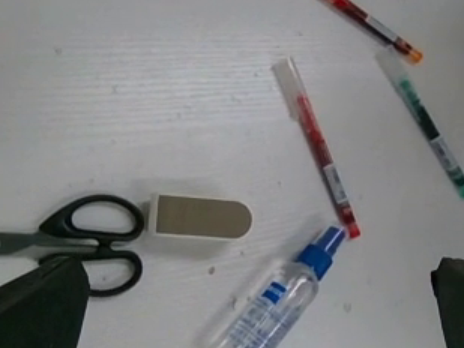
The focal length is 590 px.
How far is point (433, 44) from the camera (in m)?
0.488
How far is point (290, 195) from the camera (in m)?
0.427
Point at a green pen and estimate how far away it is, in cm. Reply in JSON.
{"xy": [391, 63], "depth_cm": 46.9}
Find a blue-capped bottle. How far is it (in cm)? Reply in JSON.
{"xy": [290, 288], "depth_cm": 39.6}
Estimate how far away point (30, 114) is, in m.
0.361
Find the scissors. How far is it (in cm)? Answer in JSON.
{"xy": [57, 239], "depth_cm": 35.8}
